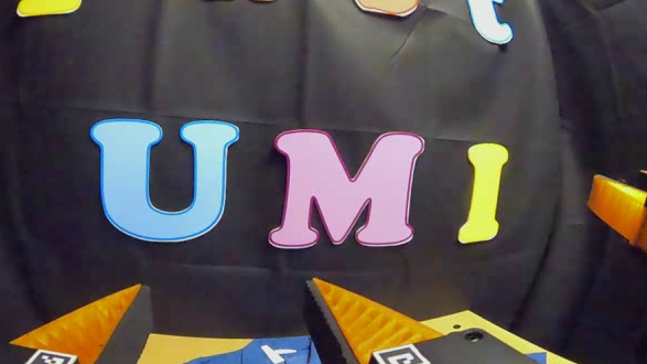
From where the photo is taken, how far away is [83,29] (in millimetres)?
582

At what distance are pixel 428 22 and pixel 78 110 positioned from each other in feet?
2.938

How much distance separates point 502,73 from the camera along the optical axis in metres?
0.875

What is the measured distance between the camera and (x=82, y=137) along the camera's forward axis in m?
0.627

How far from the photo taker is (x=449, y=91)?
0.816m

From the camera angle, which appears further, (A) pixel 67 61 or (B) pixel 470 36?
(B) pixel 470 36

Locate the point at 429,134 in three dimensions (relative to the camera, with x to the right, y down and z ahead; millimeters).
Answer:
(258, -119, 814)

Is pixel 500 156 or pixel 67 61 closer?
pixel 67 61

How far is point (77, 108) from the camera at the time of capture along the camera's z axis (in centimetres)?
61.3

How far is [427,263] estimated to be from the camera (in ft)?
2.855

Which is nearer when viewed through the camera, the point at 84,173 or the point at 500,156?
the point at 84,173

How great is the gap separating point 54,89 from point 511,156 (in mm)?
1191

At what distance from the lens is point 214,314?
0.776m

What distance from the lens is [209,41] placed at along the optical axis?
671 millimetres

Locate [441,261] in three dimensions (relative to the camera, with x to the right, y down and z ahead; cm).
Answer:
(32.1, 24.1, 88.2)

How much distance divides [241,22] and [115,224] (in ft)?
1.931

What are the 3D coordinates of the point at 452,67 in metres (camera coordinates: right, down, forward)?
(0.345, -0.305, 0.817)

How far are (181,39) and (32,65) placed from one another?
376 mm

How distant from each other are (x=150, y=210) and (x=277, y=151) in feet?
1.019

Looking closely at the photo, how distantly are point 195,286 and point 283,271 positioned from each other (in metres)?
0.206

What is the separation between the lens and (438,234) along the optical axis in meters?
0.863
